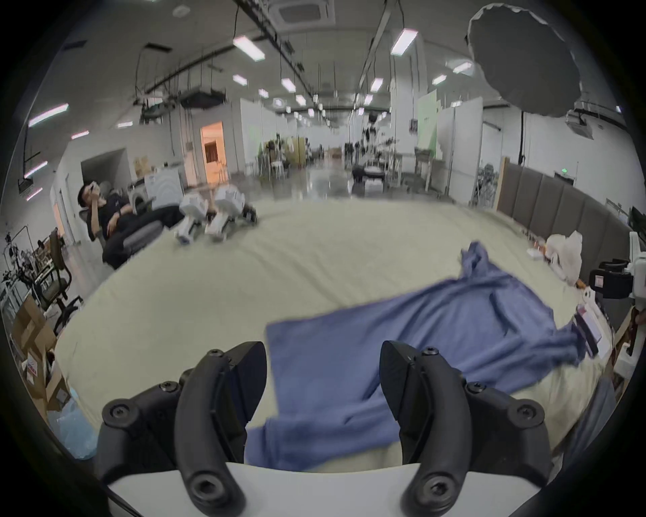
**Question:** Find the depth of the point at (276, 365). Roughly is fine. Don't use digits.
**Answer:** Twenty-four centimetres

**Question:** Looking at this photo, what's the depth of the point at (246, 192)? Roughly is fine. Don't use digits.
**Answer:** Three hundred ninety-three centimetres

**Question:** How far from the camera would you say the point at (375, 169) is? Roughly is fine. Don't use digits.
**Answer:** Three hundred sixty-three centimetres

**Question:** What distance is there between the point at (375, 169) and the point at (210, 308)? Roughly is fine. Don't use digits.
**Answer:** Four hundred seven centimetres

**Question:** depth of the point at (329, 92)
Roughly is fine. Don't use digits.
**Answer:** Five hundred fourteen centimetres

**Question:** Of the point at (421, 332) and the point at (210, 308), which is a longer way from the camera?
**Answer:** The point at (210, 308)

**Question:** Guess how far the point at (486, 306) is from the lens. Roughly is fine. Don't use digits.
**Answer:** Thirty-one centimetres

